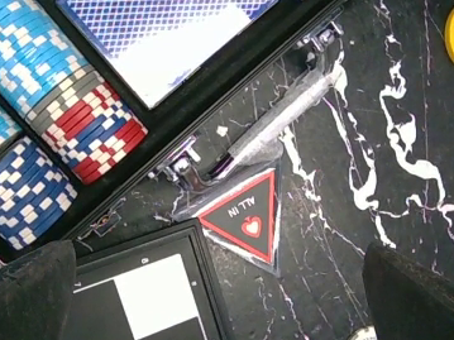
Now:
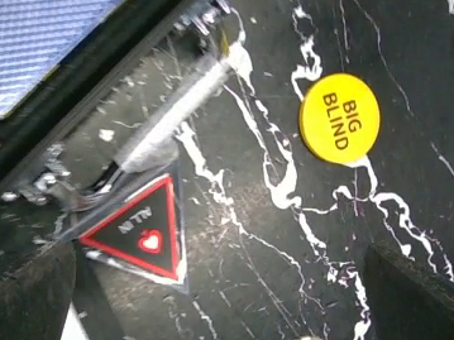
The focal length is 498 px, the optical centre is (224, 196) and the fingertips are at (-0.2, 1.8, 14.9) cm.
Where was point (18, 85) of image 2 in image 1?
[167, 81]
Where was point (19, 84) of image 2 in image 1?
[168, 80]
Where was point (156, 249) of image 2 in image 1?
[255, 234]
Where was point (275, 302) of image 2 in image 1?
[348, 292]
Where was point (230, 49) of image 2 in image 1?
[333, 66]
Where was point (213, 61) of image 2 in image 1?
[319, 75]
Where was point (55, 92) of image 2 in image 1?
[196, 90]
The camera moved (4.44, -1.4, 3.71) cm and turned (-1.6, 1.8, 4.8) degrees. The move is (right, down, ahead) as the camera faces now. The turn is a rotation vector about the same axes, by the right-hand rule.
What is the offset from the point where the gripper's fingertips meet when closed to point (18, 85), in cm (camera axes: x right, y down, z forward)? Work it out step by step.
Match in image 1: (167, 81)
Lens distortion: small
Without the rotation = (167, 81) rotated by (1.6, -1.8, -4.8) degrees = (141, 72)
Disparity in x = 141 - 18 = 123 px
Pixels from centre = 141 - 224 = -83 px
Depth = (focal length · move right - pixels from centre · move ahead) / disparity = (498 · 4.44 - (-83) · 3.71) / 123 = (2211.12 - (-307.93)) / 123 = 2519.05 / 123 = 20.5 cm
Right of the camera = (x - centre x) · depth / focal length = (18 - 224) · 20.5 / 498 = -8.5 cm
Down from the camera = (y - centre y) · depth / focal length = (85 - 196) · 20.5 / 498 = -4.6 cm
Offset = (right, down, depth) - fingertips = (-8.5, -4.6, 20.5) - (-0.2, 1.8, 14.9) = (-8.3, -6.4, 5.6) cm
Between the fingers? no
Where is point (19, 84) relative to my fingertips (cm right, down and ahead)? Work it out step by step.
Match in image 1: (168, 80)
Lens distortion: small
Without the rotation = (168, 80) rotated by (1.6, -1.8, -4.8) degrees = (141, 71)
Disparity in x = 141 - 19 = 122 px
Pixels from centre = 141 - 224 = -83 px
Depth = (focal length · move right - pixels from centre · move ahead) / disparity = (498 · 4.44 - (-83) · 3.71) / 122 = (2211.12 - (-307.93)) / 122 = 2519.05 / 122 = 20.6 cm
Right of the camera = (x - centre x) · depth / focal length = (19 - 224) · 20.6 / 498 = -8.5 cm
Down from the camera = (y - centre y) · depth / focal length = (84 - 196) · 20.6 / 498 = -4.6 cm
Offset = (right, down, depth) - fingertips = (-8.5, -4.6, 20.6) - (-0.2, 1.8, 14.9) = (-8.3, -6.4, 5.7) cm
Between the fingers? no
